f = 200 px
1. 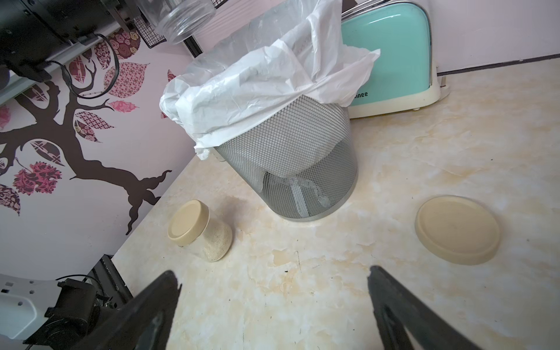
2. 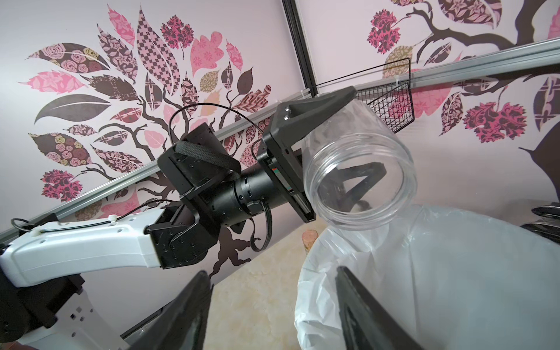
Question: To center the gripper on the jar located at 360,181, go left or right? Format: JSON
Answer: {"result": "right"}

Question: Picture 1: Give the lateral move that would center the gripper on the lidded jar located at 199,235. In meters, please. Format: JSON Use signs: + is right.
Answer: {"right_m": -0.140}

